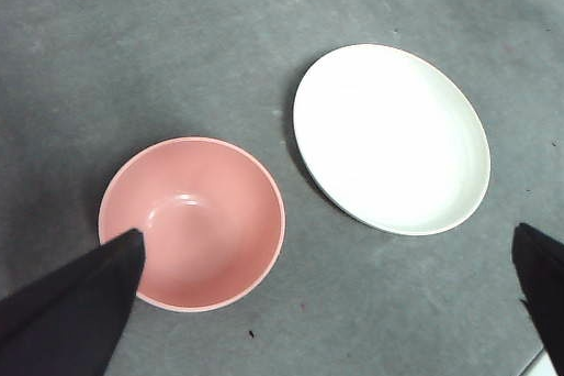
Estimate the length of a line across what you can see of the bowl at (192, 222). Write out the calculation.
True size ≈ 12.2 cm
Edges: (143, 151), (246, 294)
Size in pixels = √((246 − 143)² + (294 − 151)²) = 176 px
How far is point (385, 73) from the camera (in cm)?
52.8
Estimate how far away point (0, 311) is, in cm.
8.4
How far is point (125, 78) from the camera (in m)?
0.437
